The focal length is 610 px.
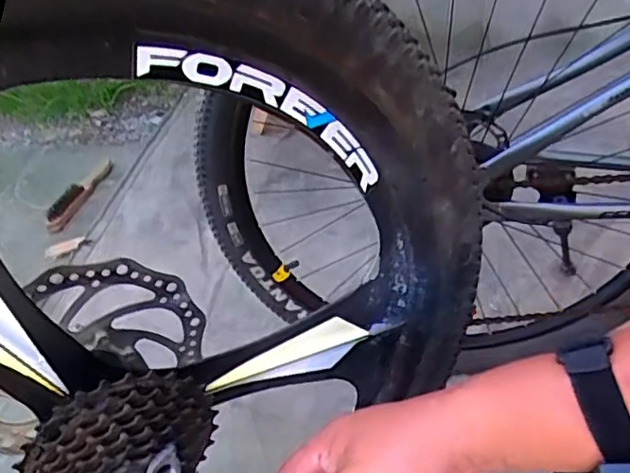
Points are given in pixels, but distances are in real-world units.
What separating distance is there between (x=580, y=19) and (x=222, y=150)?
432 millimetres

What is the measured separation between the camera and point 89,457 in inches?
11.75

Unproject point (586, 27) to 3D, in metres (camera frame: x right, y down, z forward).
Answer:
(0.295, -0.227, 0.661)

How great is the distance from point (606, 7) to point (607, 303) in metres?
0.383

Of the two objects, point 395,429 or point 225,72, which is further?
point 395,429

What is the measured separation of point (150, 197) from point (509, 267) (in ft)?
2.507

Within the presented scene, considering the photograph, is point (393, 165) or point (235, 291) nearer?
point (393, 165)

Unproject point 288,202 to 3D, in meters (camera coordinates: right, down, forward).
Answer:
(-0.036, -0.044, 0.799)

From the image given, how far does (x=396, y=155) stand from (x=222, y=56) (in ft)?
0.413

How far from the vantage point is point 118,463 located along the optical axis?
30.0 cm

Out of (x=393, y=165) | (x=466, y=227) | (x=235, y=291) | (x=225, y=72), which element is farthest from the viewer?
(x=235, y=291)

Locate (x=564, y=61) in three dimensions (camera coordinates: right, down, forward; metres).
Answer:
(0.283, -0.198, 0.688)

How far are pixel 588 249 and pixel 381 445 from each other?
88.9 cm

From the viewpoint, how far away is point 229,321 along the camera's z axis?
1.087m

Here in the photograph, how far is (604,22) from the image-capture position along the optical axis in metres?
0.658

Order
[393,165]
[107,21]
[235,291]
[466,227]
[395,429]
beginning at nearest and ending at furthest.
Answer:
[107,21] < [395,429] < [393,165] < [466,227] < [235,291]

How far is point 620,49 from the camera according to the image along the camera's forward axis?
678mm

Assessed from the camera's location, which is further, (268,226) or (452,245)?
(268,226)

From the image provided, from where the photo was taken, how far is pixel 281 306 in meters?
0.866

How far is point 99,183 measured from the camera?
1.420 m

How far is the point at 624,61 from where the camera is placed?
682mm

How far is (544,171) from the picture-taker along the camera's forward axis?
0.784m
